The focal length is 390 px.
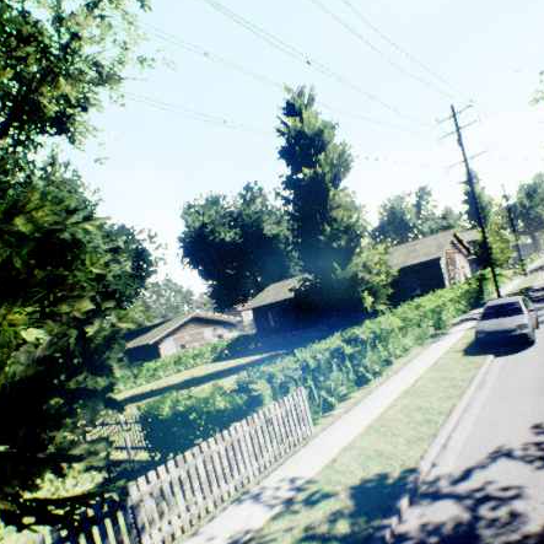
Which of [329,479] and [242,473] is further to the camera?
[242,473]

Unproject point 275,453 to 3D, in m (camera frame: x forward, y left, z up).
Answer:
(8.77, -0.09, -4.23)

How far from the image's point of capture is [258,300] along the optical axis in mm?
42314

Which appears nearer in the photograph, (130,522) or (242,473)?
(130,522)

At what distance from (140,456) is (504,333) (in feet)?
42.5

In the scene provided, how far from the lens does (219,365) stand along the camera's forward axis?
117 ft

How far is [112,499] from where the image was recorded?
233 inches

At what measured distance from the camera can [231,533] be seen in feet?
19.8

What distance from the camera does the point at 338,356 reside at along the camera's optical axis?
1261 cm

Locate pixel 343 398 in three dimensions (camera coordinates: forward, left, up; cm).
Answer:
(1289, -244, -433)

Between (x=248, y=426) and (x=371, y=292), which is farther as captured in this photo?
(x=371, y=292)

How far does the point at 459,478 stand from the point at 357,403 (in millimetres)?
5563

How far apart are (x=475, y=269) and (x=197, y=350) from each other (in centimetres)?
6059

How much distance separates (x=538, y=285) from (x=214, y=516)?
123ft

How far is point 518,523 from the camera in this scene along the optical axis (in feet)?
14.9

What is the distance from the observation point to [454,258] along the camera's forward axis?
34.4m

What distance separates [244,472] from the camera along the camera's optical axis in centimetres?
795

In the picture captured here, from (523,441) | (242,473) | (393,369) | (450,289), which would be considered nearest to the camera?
(523,441)

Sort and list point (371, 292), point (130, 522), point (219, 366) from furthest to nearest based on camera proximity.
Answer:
point (219, 366) > point (371, 292) > point (130, 522)

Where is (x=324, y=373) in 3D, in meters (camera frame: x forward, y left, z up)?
(12.04, -1.68, -3.24)

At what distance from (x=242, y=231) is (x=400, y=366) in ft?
141

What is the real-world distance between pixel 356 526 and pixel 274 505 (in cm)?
181

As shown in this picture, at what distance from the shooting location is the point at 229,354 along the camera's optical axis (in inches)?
1698
